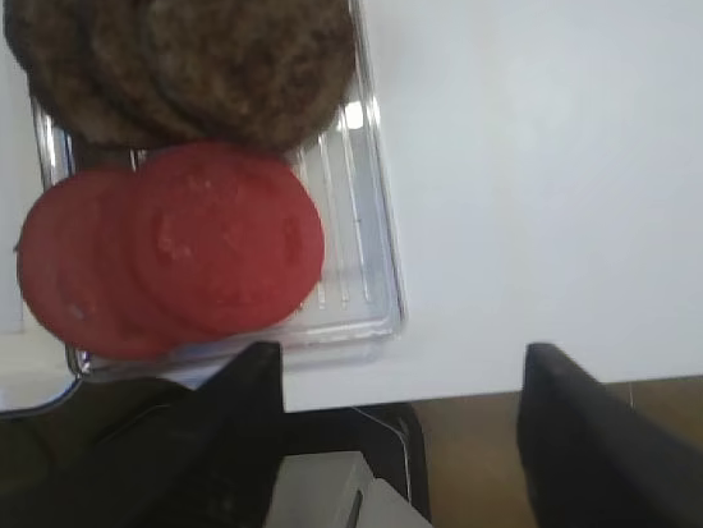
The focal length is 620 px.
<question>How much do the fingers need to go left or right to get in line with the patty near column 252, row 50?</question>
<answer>Left 0.060 metres.</answer>
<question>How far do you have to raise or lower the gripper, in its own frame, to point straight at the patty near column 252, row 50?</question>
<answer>Up 0.054 metres.</answer>
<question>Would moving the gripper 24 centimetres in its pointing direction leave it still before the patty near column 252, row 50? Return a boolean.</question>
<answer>False</answer>
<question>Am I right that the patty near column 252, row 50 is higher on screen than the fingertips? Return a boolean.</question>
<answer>True.</answer>
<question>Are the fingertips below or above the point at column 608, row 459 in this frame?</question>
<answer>Above.</answer>
